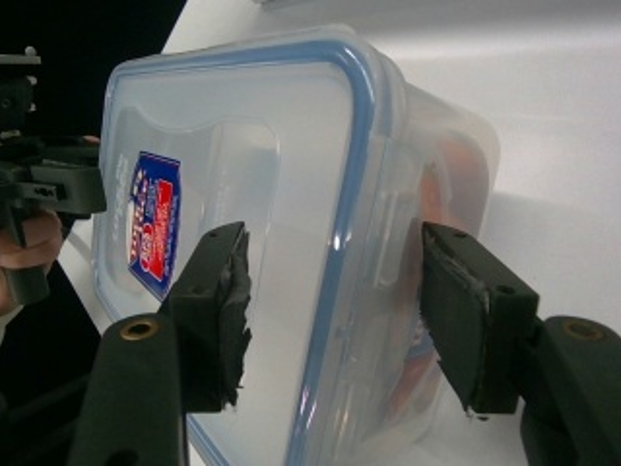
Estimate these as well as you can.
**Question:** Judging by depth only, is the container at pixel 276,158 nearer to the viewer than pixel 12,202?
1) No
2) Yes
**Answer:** 2

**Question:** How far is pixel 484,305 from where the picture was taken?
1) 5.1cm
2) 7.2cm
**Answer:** 2

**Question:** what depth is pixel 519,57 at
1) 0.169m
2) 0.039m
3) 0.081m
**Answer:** 1

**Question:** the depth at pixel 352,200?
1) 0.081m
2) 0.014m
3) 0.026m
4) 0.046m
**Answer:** 1

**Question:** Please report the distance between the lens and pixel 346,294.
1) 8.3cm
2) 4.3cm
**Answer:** 1

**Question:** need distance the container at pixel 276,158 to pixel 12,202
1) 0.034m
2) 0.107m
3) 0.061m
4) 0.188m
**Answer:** 4

